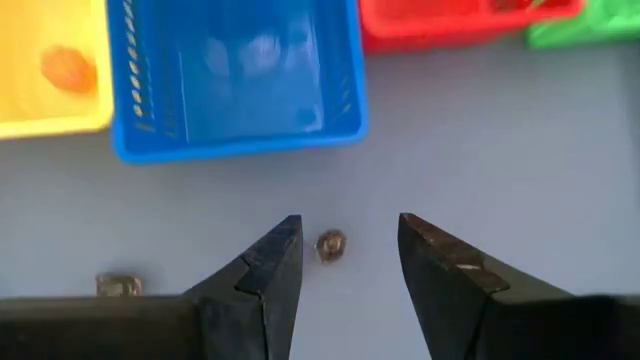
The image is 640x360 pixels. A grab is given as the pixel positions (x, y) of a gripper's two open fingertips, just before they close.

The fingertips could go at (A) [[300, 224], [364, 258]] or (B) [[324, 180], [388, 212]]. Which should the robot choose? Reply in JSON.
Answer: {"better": "A", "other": "misses"}

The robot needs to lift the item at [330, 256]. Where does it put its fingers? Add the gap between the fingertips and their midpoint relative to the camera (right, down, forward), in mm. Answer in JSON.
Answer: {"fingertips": [[297, 231], [364, 255]], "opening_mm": 44, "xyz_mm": [8, 39, 200]}

